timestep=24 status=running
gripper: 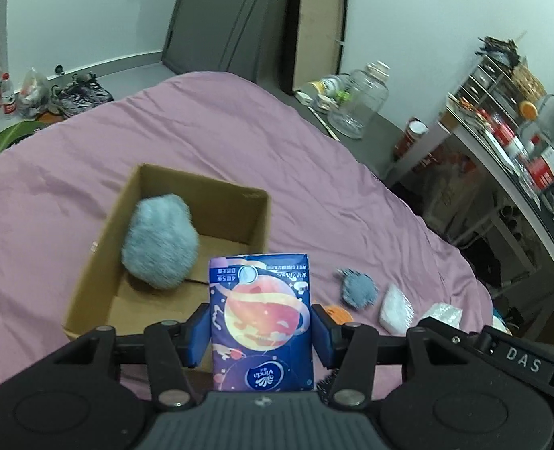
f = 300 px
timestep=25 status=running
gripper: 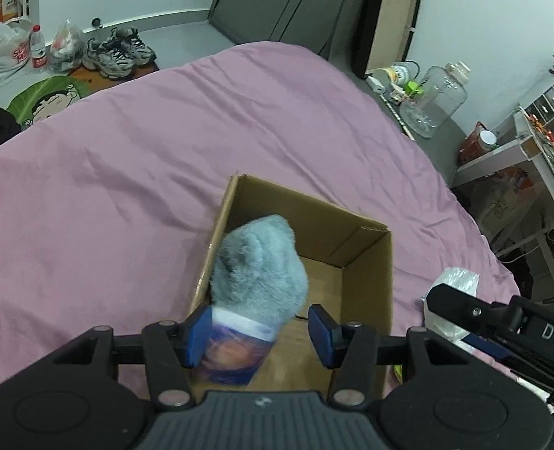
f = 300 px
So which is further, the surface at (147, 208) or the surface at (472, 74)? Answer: In this photo, of the surface at (147, 208) and the surface at (472, 74), the more distant one is the surface at (472, 74).
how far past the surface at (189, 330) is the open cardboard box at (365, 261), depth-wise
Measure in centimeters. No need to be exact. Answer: The distance from the camera to the open cardboard box at (365, 261) minus the distance to the surface at (189, 330) comes out to 19 centimeters.
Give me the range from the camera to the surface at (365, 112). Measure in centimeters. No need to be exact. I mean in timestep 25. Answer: In camera coordinates, the surface at (365, 112) has a depth of 53 centimeters.
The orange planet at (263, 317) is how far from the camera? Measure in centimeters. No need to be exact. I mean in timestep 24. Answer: Measured from the camera, the orange planet at (263, 317) is 13 centimeters away.
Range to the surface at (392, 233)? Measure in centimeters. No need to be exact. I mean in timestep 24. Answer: The estimated depth of the surface at (392, 233) from the camera is 52 centimeters.
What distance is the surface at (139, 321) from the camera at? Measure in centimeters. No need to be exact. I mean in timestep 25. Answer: The estimated depth of the surface at (139, 321) from the camera is 24 centimeters.
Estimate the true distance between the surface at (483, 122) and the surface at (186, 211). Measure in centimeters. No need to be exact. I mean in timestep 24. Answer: The straight-line distance between the surface at (483, 122) and the surface at (186, 211) is 72 centimeters.
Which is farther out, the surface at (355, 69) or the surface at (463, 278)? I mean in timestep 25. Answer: Out of the surface at (355, 69) and the surface at (463, 278), the one further from the camera is the surface at (355, 69).
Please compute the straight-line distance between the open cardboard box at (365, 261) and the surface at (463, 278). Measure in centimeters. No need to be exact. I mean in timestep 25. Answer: The distance of the open cardboard box at (365, 261) from the surface at (463, 278) is about 13 centimeters.
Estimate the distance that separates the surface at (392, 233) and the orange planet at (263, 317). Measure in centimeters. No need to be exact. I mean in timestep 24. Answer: As the crow flies, the surface at (392, 233) to the orange planet at (263, 317) is 45 centimeters.
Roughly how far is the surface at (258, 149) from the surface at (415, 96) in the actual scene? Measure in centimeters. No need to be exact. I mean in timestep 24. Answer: The estimated distance from the surface at (415, 96) to the surface at (258, 149) is 73 centimeters.
